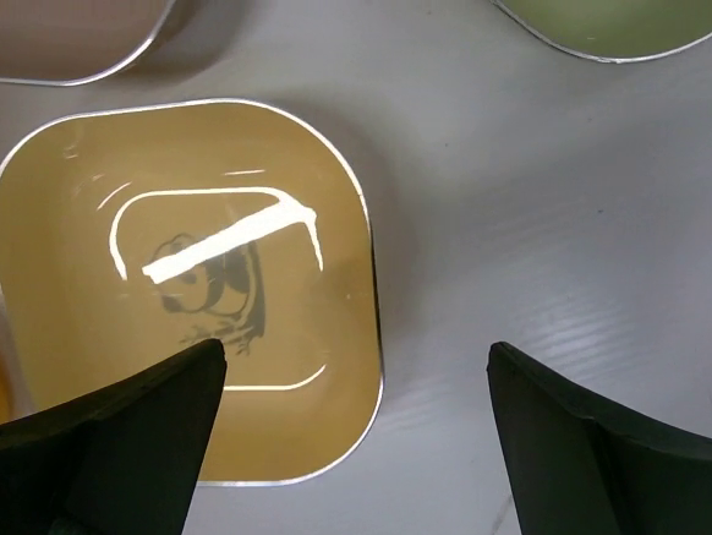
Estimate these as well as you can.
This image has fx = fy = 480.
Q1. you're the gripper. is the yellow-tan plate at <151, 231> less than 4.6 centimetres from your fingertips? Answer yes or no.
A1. No.

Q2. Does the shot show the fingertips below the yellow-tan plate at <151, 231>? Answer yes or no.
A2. Yes.

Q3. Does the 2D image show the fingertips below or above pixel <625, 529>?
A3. Above.

